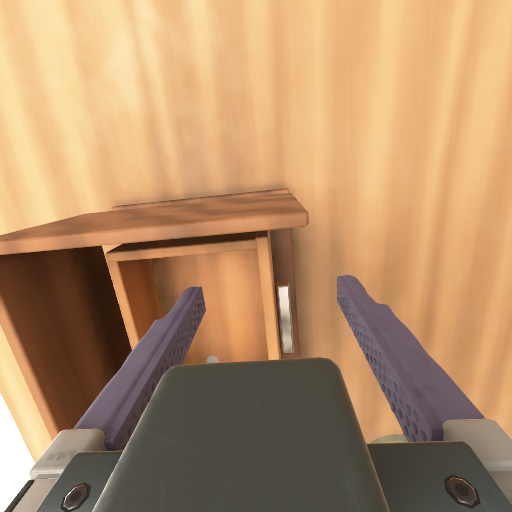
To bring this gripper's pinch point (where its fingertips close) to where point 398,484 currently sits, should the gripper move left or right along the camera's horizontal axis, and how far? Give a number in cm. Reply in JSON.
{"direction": "right", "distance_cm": 1.6}

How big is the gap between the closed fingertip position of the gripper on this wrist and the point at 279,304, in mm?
74

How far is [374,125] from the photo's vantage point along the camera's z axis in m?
0.251

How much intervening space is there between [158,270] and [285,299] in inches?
5.14

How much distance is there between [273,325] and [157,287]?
0.137 m

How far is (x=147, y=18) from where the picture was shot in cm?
23.4

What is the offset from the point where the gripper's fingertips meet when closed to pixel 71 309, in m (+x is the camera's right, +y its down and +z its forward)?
(-0.145, 0.017, 0.036)

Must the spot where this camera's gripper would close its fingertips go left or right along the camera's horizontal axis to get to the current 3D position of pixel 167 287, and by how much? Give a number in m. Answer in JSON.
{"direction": "left", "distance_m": 0.098}

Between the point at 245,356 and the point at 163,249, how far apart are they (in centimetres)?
16.5

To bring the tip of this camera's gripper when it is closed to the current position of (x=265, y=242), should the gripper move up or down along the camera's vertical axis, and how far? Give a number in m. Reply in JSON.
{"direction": "up", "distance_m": 0.032}

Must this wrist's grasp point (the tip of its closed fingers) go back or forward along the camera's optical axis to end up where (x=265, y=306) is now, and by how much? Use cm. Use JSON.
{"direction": "forward", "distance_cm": 3.4}

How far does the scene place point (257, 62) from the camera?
24.0 cm

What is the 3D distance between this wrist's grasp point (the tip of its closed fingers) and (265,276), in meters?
0.028

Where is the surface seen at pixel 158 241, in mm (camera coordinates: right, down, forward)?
(-77, -11, 215)

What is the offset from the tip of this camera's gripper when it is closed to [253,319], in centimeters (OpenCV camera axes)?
(-1.1, 4.3, 11.8)

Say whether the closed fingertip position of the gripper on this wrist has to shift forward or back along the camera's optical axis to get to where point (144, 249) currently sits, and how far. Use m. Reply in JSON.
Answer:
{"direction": "forward", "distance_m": 0.030}

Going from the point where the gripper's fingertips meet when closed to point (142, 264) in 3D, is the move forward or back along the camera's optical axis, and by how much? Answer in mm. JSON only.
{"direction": "forward", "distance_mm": 71}

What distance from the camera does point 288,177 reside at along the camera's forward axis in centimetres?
26.8

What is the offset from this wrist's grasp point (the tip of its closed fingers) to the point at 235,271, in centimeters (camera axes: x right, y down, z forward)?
(-2.8, -0.8, 10.3)

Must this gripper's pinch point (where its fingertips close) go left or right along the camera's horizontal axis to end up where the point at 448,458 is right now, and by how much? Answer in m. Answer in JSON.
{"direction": "right", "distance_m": 0.027}
